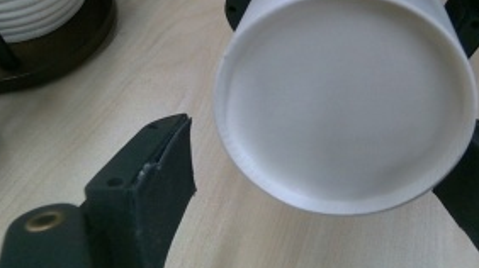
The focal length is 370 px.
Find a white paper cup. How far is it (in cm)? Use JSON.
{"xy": [345, 92], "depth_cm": 7.0}
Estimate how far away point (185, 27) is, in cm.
21.6
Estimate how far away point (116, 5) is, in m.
0.214
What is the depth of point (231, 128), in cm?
7.6
